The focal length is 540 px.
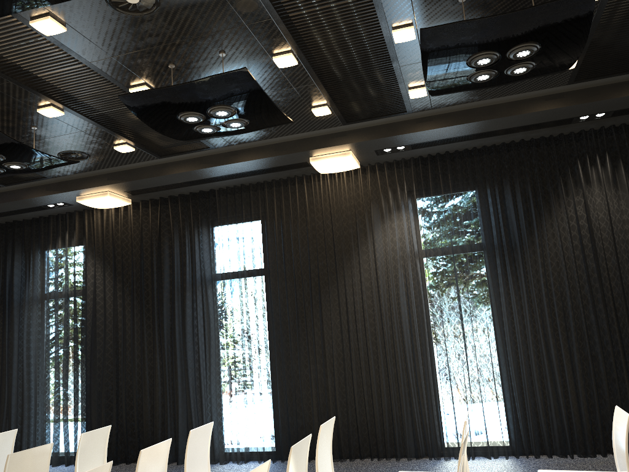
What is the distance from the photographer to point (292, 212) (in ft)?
22.5

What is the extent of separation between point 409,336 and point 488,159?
2248 millimetres

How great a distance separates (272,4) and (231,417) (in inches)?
192

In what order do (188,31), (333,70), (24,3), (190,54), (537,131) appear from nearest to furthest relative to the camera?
(24,3), (188,31), (190,54), (333,70), (537,131)

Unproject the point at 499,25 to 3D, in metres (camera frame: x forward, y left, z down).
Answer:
(3.45, -1.17, -1.33)

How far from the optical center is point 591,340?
19.1ft

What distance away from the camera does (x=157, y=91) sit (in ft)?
13.2

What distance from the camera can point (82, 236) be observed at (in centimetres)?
776

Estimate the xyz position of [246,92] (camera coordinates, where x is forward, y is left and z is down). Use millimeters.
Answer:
(4065, 507, -1070)

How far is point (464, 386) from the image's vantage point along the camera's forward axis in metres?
6.09

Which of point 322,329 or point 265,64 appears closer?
point 265,64

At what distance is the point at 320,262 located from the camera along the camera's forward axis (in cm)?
667

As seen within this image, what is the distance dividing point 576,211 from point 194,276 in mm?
4633

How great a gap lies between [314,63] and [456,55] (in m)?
1.27

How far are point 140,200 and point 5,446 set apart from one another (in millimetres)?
3636

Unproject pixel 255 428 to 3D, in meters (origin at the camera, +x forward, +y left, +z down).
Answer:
(6.53, 0.71, 2.30)

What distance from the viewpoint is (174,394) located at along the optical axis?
6894mm

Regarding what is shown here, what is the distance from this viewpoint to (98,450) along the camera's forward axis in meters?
4.43

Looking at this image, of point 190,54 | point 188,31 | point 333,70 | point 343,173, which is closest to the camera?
point 188,31

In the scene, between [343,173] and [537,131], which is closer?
[537,131]

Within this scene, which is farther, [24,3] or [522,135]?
[522,135]

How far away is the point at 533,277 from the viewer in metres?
5.95

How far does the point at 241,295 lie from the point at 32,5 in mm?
4448
